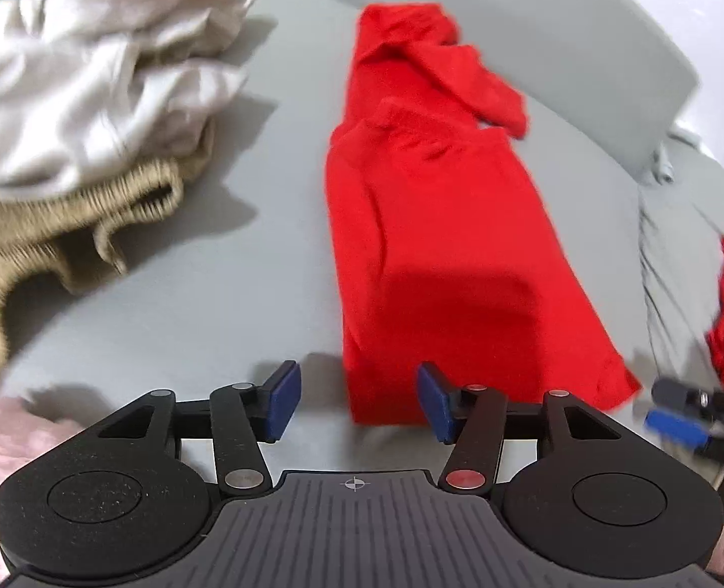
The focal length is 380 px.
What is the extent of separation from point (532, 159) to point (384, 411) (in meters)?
0.33

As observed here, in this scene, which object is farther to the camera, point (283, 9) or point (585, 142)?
point (585, 142)

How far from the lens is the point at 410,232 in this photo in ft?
0.78

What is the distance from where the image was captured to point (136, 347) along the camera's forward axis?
149mm

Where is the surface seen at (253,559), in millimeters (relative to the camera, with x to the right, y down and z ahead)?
(-16, 38, 43)

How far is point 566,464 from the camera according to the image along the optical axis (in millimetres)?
62

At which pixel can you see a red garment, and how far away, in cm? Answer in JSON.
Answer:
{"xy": [432, 210], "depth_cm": 25.8}

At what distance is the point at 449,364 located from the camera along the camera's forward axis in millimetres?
201

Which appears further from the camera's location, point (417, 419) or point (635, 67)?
point (635, 67)

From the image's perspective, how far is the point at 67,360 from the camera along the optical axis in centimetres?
13.1

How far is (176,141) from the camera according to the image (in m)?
0.18

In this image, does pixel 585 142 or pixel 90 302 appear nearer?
pixel 90 302

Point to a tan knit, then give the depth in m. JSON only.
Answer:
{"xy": [50, 230], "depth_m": 0.112}

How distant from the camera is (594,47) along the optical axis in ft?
1.28

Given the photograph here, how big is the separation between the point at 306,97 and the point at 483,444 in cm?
29.1

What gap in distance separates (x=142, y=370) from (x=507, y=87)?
443 millimetres

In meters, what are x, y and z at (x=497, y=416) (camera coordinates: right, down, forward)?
(0.034, 0.031, 0.085)

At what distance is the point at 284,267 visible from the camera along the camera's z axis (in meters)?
0.20

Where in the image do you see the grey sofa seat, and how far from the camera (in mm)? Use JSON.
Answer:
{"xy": [261, 240], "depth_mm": 204}

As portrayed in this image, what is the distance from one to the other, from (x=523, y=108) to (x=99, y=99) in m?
0.41
